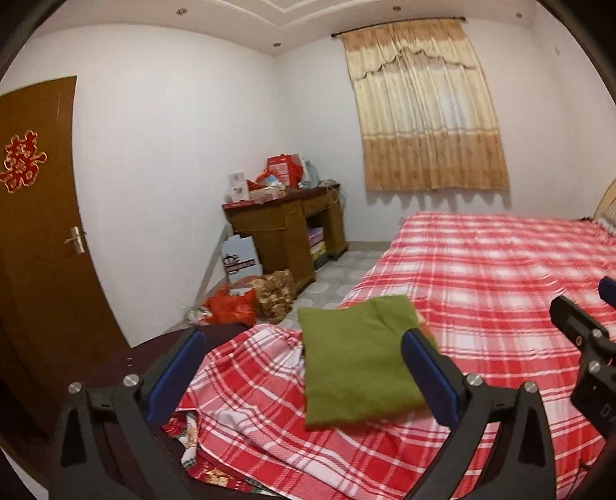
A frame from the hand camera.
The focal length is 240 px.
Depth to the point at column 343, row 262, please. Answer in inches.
Depth: 89.3 inches.
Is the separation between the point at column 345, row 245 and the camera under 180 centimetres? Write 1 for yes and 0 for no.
0
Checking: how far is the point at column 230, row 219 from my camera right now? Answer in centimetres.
Around 184.4 centimetres.
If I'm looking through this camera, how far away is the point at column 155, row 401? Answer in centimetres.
About 6.0 centimetres from the camera.
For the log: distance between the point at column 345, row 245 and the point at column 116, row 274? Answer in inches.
roughly 85.0 inches
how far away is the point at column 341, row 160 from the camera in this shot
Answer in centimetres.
Looks like 229.9 centimetres.
